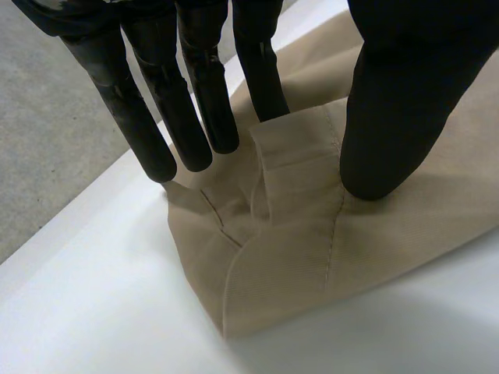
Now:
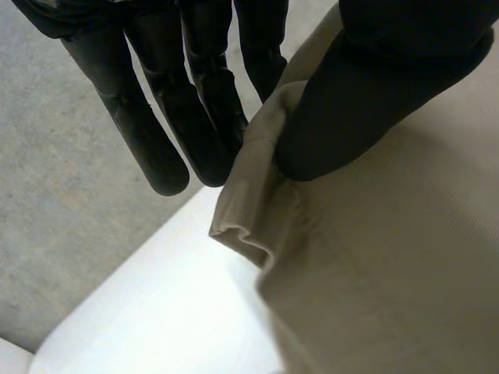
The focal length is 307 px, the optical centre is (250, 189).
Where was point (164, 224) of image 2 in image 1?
[37, 232]
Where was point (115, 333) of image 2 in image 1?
out of view
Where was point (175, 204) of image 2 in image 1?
[54, 204]
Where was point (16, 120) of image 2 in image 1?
out of view
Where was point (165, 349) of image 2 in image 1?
out of view
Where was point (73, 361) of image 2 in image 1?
out of view
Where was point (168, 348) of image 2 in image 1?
out of view
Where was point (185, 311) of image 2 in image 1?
[48, 338]
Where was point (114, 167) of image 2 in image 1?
out of view
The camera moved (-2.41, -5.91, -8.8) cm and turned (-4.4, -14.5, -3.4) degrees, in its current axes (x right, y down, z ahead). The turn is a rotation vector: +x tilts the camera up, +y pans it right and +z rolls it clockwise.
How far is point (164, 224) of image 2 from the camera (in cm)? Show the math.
Match in image 1: (37, 232)
Lens distortion: small
Without the rotation = (37, 232) rotated by (4.4, 14.5, 3.4) degrees = (136, 195)
Disparity in y = 195 - 224 = -29 px
Pixels from centre = 195 - 189 = 6 px
Depth = (focal length * move down - pixels from centre * move ahead) / disparity = (307 * (-5.91) - 6 * (-8.8)) / (-29) = (-1814.37 - (-52.8)) / (-29) = -1761.57 / (-29) = 60.7 cm
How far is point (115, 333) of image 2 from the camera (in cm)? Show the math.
Match in image 1: out of view, so can't triangulate
Estimated depth: about 44.5 cm
